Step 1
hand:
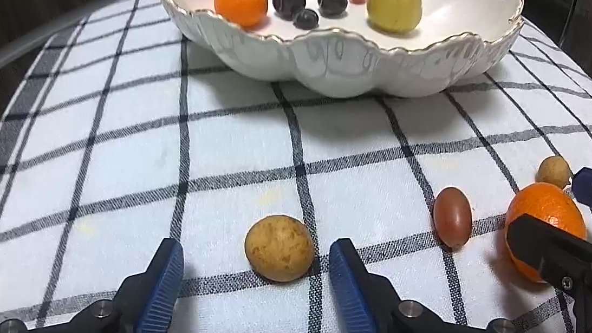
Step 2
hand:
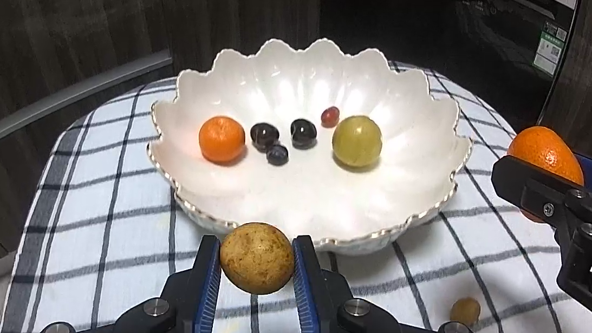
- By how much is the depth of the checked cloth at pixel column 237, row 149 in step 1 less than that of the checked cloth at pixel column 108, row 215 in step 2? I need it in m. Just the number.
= 0.105
